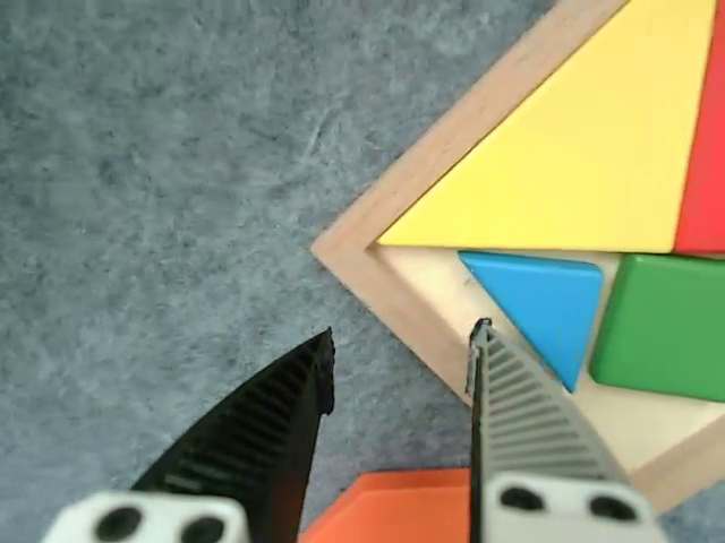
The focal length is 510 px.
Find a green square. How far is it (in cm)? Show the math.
Pixel: (660, 342)
Endpoints: (656, 391), (671, 255)
Apparent size = √((671 - 656)² + (391 - 255)²) = 137 px
Physical size ≈ 3.5 cm
Distance = focal length × physical size / apparent size = 510 × 3.5 / 137 = 13.0 cm
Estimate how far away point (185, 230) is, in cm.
13.9
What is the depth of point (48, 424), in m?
0.163
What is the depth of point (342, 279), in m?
0.130
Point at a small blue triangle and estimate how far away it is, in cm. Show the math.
Pixel: (547, 296)
Endpoints: (514, 323), (588, 262)
Apparent size = √((588 - 514)² + (323 - 262)²) = 96 px
Physical size ≈ 2.3 cm
Distance = focal length × physical size / apparent size = 510 × 2.3 / 96 = 12.2 cm
